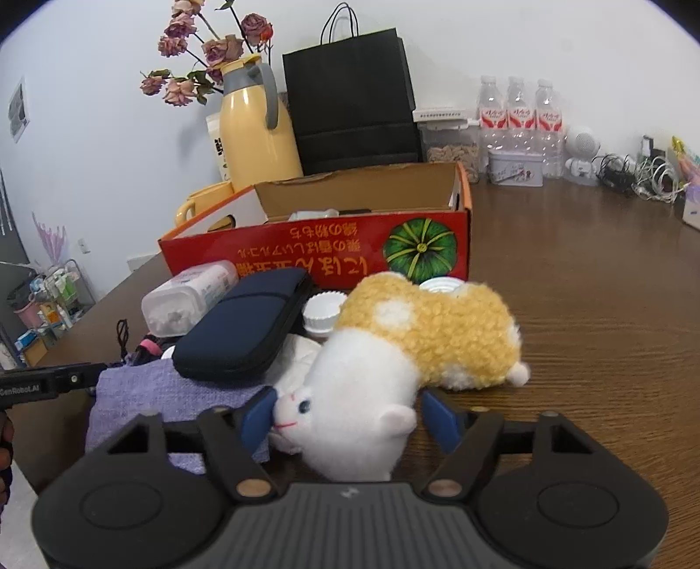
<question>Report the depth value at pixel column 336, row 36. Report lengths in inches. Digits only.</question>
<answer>21.0</answer>
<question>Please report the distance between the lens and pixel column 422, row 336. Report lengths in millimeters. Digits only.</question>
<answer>139</answer>
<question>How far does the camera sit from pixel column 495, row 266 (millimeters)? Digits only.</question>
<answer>289</answer>
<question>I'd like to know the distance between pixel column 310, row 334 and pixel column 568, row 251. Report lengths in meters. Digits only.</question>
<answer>0.286</answer>
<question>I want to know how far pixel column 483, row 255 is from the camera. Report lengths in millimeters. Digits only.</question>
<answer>313</answer>
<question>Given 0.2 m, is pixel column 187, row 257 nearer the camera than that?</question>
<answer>No</answer>
